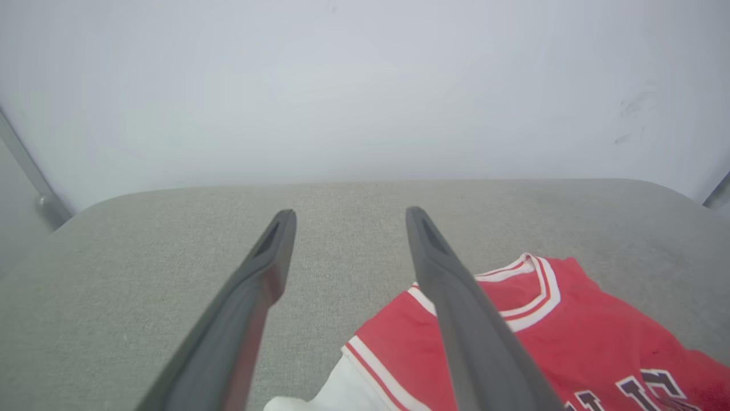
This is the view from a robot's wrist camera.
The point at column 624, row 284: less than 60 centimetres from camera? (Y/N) Y
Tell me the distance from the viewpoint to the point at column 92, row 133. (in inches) about 21.9 inches
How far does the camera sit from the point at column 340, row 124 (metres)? about 0.595 metres
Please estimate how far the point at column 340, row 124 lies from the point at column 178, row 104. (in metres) about 0.321 metres
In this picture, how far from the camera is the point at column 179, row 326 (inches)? about 9.8 inches
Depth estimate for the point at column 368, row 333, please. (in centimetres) about 24.6 centimetres
